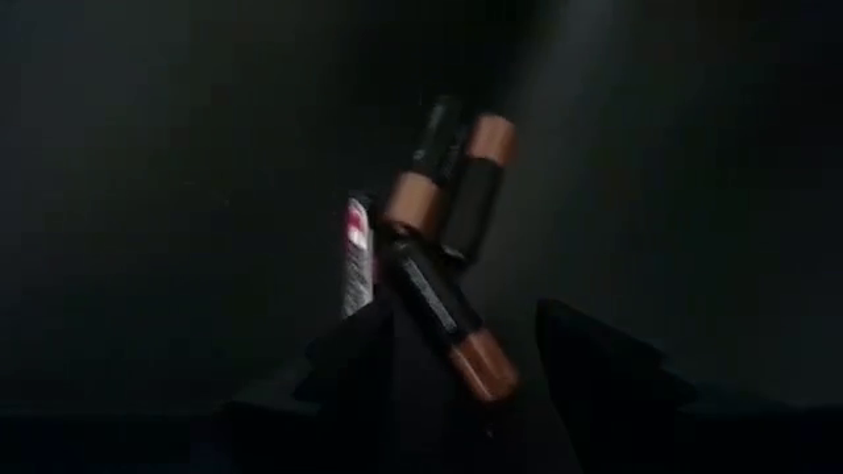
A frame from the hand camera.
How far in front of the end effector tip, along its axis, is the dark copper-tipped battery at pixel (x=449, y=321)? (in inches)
0.3 inches ahead.
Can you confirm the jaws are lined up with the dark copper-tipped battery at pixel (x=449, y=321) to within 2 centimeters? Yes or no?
Yes.
